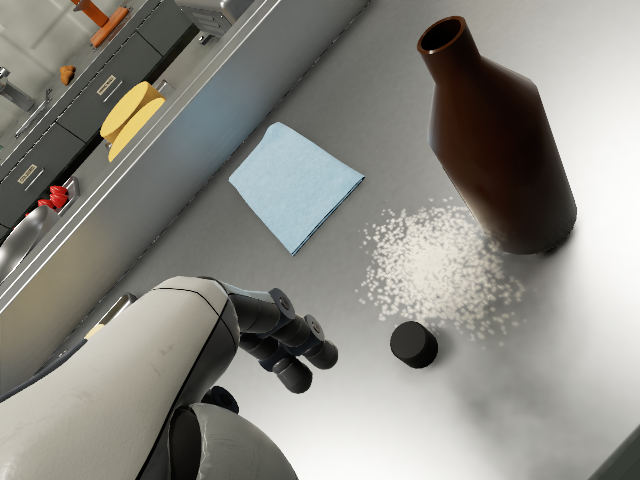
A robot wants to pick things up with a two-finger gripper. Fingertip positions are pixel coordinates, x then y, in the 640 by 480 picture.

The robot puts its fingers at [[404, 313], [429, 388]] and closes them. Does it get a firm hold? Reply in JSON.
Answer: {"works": true}

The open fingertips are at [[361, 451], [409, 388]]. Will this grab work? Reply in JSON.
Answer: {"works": false, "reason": "misses"}

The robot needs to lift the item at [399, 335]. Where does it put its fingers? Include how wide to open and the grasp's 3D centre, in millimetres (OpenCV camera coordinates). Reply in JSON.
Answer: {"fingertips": [[394, 377], [441, 318]], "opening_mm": 48, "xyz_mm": [63, 70, 278]}

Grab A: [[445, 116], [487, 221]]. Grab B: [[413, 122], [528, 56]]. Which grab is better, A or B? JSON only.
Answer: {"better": "B", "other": "finger_hits_object"}

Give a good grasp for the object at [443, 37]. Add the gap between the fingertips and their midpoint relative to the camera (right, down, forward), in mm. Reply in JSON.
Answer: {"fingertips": [[411, 125], [531, 54]], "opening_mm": 59, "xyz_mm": [69, -69, 201]}

